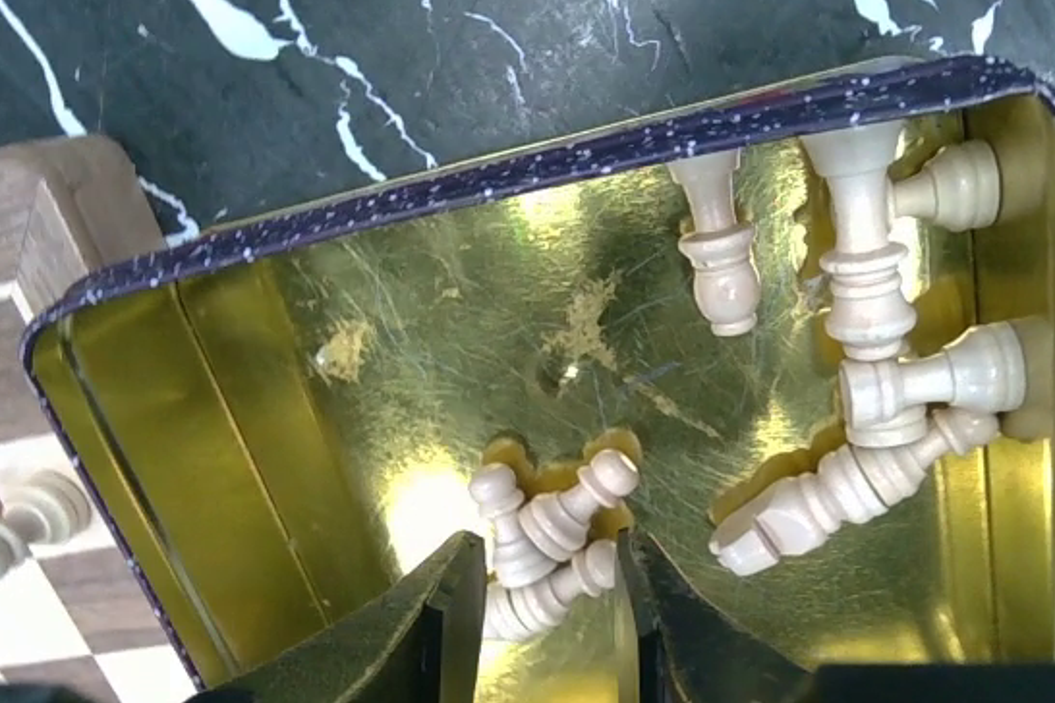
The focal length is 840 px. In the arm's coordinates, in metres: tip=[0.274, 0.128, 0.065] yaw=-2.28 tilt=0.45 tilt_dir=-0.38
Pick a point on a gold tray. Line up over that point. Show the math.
Gold tray: at (288, 394)
Spot straight below the gripper: (583, 442)
Error right in the picture ~ -0.070 m
Error up in the picture ~ 0.008 m
Picture right, in the arm's axes = (cos(yaw), sin(yaw)) = (cos(-2.28), sin(-2.28)) = (-0.651, -0.759)
Picture up, in the arm's axes = (-sin(yaw), cos(yaw)) = (0.759, -0.651)
Move = error right * picture right + error up * picture up = -0.070 * (-0.651, -0.759) + 0.008 * (0.759, -0.651) = (0.052, 0.048) m
Goal = tip + move = (0.274, 0.128) + (0.052, 0.048) = (0.326, 0.176) m
Distance to move = sqrt(0.052**2 + 0.048**2) = 0.071 m
Lined up to begin with (within 0.02 m)? 0.071 >= 0.02, so no
